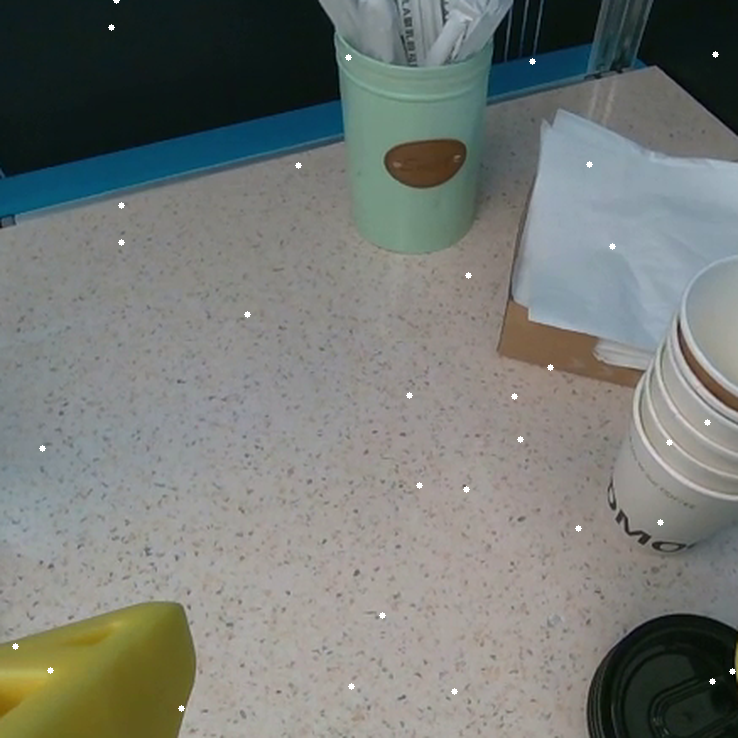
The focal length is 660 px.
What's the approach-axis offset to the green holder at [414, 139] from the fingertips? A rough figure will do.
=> 41 cm.
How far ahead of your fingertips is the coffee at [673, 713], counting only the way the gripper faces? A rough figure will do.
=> 15 cm.
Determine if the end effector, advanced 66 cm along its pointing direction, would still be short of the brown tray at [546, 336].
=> No.
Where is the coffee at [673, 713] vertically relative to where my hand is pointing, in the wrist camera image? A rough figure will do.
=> 21 cm down.
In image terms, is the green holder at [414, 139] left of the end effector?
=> Yes.
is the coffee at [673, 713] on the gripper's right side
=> Yes.
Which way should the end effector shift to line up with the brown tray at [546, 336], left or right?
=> Right.
